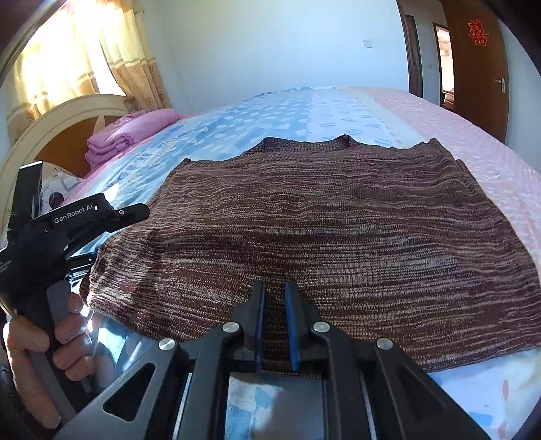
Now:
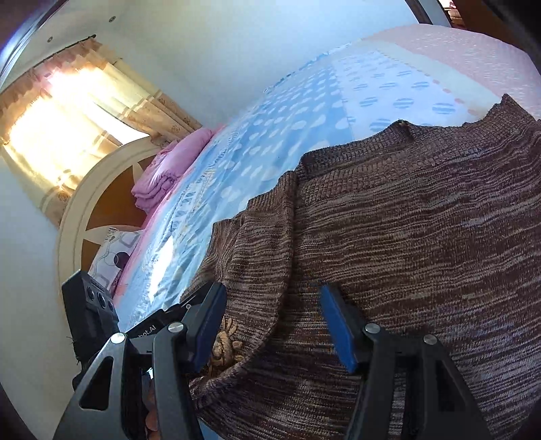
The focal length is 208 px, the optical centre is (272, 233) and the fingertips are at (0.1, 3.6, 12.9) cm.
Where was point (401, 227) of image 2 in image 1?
[325, 180]
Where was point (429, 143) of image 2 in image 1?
[359, 149]
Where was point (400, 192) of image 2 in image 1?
[330, 166]
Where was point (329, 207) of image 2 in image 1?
[277, 164]
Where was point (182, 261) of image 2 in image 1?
[126, 198]
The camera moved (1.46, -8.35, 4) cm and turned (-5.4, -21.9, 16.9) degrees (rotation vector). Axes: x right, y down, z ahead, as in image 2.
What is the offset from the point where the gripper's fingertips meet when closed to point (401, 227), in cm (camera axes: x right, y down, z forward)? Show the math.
Same point in image 1: (325, 180)
Lens distortion: significant, but it mostly cancels in the depth
Corrected for the turn = (325, 180) rotated by (5.4, 21.9, -16.9) degrees = (400, 117)
Shift in y = 117 - 227 = -110 px
Pixels from centre = 117 - 233 = -116 px
Depth = (focal length * move down - pixels from centre * move ahead) / shift = (208 * (-8.35) - (-116) * 4) / (-110) = (-1736.8 - (-464)) / (-110) = -1272.8 / (-110) = 11.6 cm
Right of the camera ~ 8.3 cm
Down from the camera ~ -0.3 cm
From the fingertips = (right, down, depth) - fingertips = (8.3, -0.3, 11.6) - (0.1, 3.6, 12.9) = (8.2, -3.9, -1.3) cm
If I closed now, would that point be between the fingertips? no
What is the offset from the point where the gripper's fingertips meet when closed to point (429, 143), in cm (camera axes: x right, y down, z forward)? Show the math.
Same point in image 1: (359, 149)
Lens distortion: significant, but it mostly cancels in the depth
Corrected for the turn = (359, 149) rotated by (5.4, 21.9, -16.9) degrees = (439, 55)
Shift in y = 55 - 143 = -88 px
Pixels from centre = 55 - 233 = -178 px
Depth = (focal length * move down - pixels from centre * move ahead) / shift = (208 * (-8.35) - (-178) * 4) / (-88) = (-1736.8 - (-712)) / (-88) = -1024.8 / (-88) = 11.6 cm
Right of the camera ~ 12.1 cm
Down from the camera ~ -6.9 cm
From the fingertips = (right, down, depth) - fingertips = (12.1, -6.9, 11.6) - (0.1, 3.6, 12.9) = (12.0, -10.5, -1.3) cm
If I closed now, would that point be between the fingertips? no
